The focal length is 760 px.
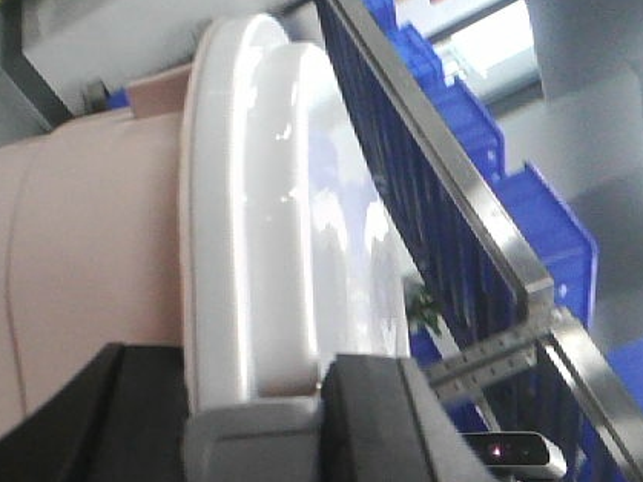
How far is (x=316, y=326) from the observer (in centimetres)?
11.5

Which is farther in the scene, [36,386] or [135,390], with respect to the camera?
[36,386]

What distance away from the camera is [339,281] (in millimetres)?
143

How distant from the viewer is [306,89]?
0.449 feet

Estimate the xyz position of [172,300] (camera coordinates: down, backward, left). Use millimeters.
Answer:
(10, -123, 25)

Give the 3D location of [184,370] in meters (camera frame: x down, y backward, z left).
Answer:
(0.018, -0.104, 0.019)

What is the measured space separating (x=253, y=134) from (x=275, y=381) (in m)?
0.04

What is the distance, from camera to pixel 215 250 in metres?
0.11

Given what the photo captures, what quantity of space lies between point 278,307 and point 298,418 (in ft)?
0.06

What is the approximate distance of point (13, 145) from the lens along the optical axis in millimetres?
173

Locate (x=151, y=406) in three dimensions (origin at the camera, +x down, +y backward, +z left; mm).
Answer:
(21, -95, 22)

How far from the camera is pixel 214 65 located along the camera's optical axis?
0.13 meters

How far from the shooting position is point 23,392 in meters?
0.13

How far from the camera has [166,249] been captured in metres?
0.13

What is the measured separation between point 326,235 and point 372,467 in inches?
2.22

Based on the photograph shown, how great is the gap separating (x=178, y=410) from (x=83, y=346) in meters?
0.04

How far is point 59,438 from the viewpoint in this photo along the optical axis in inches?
3.31

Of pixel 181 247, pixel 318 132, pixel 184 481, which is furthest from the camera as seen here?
pixel 318 132

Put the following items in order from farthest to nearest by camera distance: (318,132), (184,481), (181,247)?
(318,132) → (181,247) → (184,481)

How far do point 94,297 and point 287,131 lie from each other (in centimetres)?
4.3

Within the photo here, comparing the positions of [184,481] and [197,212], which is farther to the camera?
[197,212]

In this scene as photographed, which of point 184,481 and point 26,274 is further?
point 26,274

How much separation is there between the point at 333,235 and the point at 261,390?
4.6 centimetres
